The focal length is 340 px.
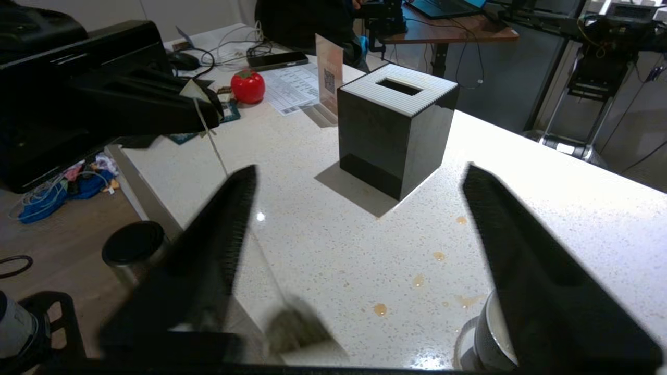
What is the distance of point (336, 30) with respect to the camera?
1.041 meters

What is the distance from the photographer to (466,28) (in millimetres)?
1390

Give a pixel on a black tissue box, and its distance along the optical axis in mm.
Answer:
(395, 125), 469 mm

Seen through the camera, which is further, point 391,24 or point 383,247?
point 391,24

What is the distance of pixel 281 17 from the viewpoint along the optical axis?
106.0 cm

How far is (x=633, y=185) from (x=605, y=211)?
102 mm

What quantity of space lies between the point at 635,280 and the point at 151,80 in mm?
567

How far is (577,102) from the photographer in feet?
4.748

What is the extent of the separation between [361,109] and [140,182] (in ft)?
1.390

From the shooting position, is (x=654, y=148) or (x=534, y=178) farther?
(x=654, y=148)

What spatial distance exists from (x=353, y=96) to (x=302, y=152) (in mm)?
200

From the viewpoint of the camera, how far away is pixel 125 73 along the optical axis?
0.175 meters

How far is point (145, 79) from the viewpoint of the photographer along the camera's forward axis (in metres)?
0.172

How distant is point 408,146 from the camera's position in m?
0.479

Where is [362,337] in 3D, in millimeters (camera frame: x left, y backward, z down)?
(-33, -380, 173)

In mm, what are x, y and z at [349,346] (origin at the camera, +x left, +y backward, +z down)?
(-17, -374, 179)

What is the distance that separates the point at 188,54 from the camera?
96.4 cm

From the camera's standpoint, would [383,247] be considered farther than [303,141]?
No
